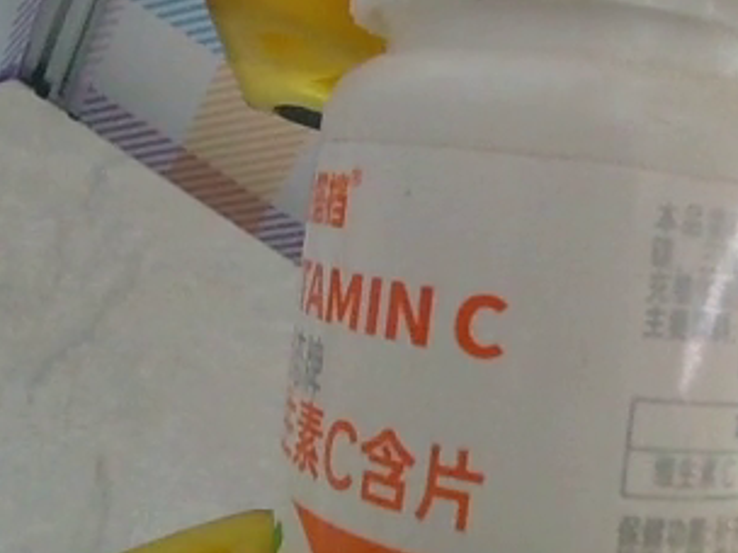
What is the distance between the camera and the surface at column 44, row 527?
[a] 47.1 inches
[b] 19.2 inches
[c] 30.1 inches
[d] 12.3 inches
[b] 19.2 inches

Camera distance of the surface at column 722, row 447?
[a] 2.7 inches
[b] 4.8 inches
[a] 2.7 inches

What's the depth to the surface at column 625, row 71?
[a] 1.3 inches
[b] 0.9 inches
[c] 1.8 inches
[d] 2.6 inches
[d] 2.6 inches

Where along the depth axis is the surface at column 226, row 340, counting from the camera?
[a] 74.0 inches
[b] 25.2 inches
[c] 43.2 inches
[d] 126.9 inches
[b] 25.2 inches

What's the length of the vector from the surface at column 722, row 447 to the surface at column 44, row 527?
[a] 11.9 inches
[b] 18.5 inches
[b] 18.5 inches

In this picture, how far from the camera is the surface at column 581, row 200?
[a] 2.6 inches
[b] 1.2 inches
[a] 2.6 inches

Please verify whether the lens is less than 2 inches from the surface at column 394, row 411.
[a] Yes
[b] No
[b] No

